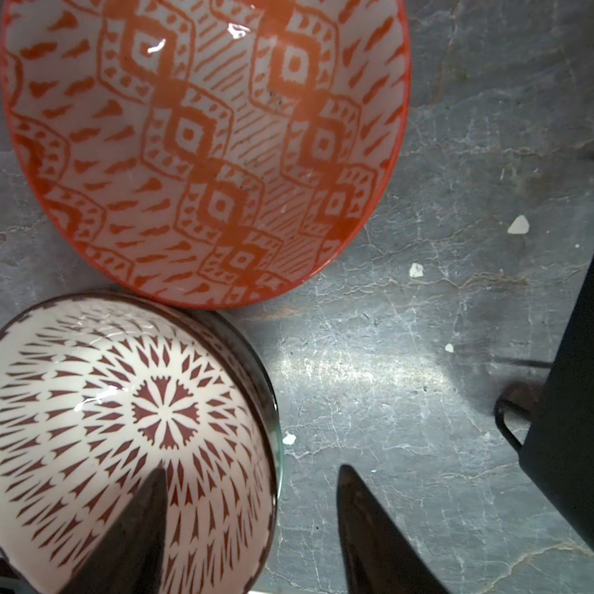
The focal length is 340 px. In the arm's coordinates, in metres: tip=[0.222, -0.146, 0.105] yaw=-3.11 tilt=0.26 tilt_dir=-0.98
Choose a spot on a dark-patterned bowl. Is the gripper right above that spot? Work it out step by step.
Dark-patterned bowl: pixel (120, 437)
Going straight down, the gripper lands at: (272, 346)
Error right in the image ≈ -0.068 m
Error up in the image ≈ -0.028 m
Image right, in the arm's axes = (cos(yaw), sin(yaw)) = (cos(-3.11), sin(-3.11)) = (-1.000, -0.032)
Image up, in the arm's axes = (-sin(yaw), cos(yaw)) = (0.032, -1.000)
Move = error right × image right + error up × image up = -0.068 × (-1.000, -0.032) + (-0.028) × (0.032, -1.000) = (0.067, 0.030) m
Target = tip + move = (0.222, -0.146) + (0.067, 0.030) = (0.289, -0.116) m
Length of the move = √(0.067² + 0.030²) = 0.073 m
Lined up (within 0.02 m)? 0.073 ≥ 0.02, so no
